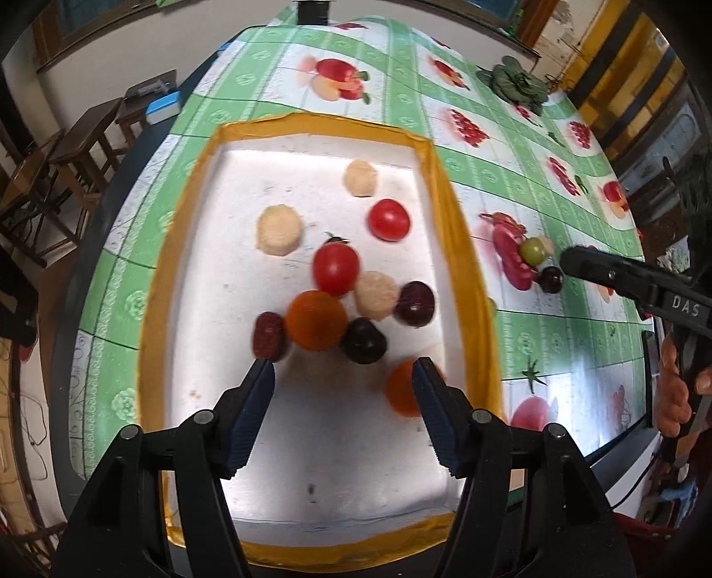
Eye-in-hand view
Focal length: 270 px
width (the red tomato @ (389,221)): 1.2 inches.
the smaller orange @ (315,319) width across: 1.3 inches.
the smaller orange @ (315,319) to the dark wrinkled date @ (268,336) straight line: 1.2 inches.
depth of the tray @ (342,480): 5.4 inches.
